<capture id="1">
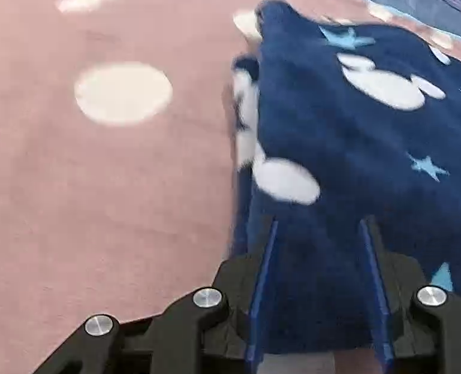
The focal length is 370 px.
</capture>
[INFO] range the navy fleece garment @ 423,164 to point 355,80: 3.3 inches.
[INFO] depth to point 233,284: 3.6 inches.
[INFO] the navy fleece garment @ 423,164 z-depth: 7.6 inches.
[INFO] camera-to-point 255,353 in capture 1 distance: 2.9 inches.
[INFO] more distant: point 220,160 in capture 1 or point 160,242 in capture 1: Point 220,160 in capture 1.
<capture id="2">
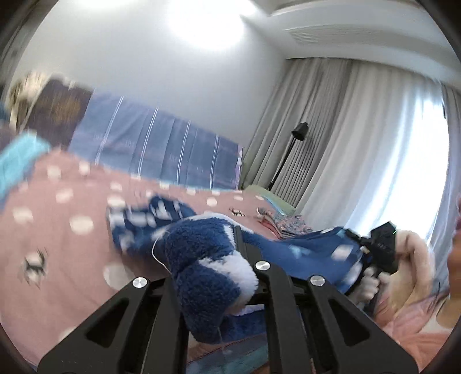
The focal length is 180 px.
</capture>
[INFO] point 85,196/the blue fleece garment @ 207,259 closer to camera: The blue fleece garment @ 207,259.
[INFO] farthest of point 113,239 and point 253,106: Point 253,106.
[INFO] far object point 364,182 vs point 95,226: Point 364,182.
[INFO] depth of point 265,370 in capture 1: 5.9 inches.
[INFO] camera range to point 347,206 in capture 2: 45.7 inches.
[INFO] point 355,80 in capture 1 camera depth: 9.6 inches.
